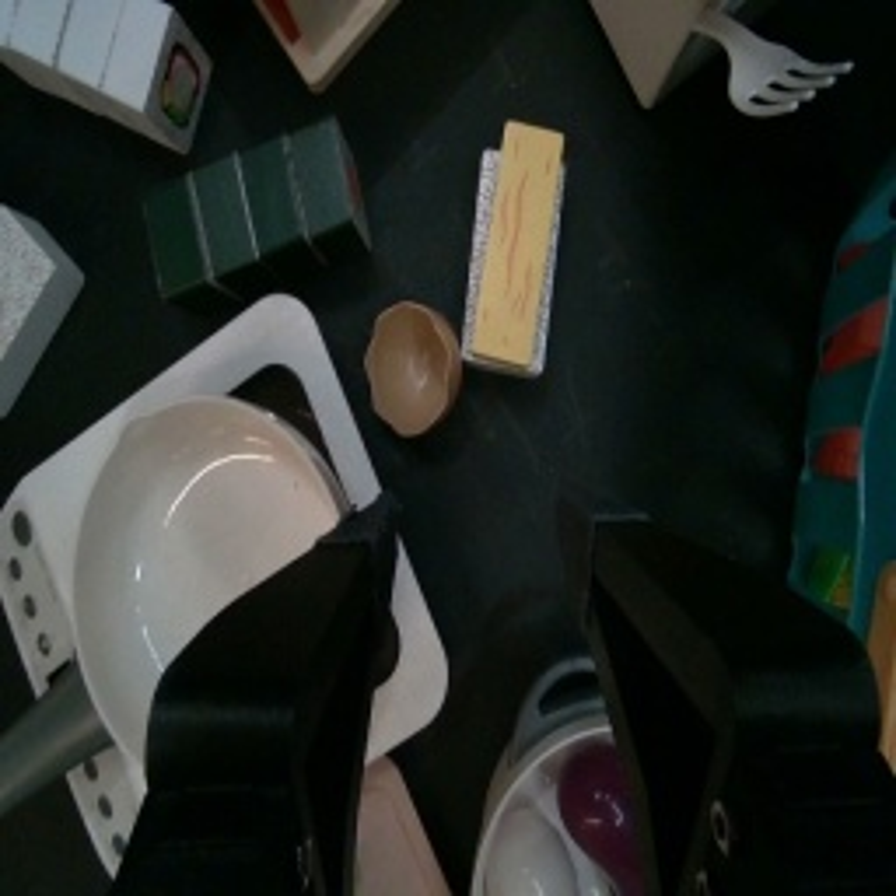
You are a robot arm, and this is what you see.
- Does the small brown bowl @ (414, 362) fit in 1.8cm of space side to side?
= Nope.
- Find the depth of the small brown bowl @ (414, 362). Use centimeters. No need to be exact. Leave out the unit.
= 25
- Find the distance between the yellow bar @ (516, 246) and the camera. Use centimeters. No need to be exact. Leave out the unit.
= 23
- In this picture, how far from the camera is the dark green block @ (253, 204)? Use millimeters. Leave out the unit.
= 233
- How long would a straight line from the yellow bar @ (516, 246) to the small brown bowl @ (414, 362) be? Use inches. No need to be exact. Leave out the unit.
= 2
